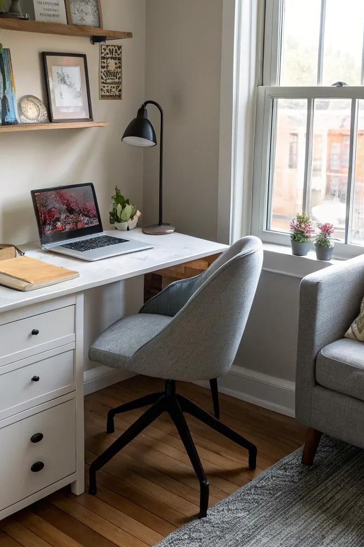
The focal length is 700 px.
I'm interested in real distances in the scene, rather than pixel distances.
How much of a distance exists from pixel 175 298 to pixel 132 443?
621 millimetres

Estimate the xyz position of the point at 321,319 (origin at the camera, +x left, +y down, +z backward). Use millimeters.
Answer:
(-510, 166, -2619)

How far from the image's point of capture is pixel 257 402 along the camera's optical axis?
3338 millimetres

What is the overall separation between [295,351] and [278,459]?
1.73 feet

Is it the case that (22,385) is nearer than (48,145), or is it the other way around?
(22,385)

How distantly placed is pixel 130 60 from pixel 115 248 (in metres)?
1.06

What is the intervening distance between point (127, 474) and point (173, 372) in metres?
0.53

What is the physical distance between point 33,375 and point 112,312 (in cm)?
120

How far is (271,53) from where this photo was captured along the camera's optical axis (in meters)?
3.15

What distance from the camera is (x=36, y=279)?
92.0 inches

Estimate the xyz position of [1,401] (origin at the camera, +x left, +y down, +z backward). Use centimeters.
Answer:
(58, 41, -226)

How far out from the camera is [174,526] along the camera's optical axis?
2.41m

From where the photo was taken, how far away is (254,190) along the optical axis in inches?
130

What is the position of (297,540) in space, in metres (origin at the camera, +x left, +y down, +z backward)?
(-0.37, 0.85, -2.34)

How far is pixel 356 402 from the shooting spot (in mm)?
2533

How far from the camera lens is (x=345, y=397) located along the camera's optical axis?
256 cm

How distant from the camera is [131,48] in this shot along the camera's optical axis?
335 cm

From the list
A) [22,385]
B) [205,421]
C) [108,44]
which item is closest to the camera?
[22,385]

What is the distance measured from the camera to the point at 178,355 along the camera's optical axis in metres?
2.42

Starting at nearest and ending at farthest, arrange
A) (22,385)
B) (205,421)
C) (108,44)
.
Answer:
(22,385) → (205,421) → (108,44)

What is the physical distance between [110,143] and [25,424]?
1518mm

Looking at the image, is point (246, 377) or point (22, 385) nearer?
point (22, 385)

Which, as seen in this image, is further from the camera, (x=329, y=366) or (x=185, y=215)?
(x=185, y=215)
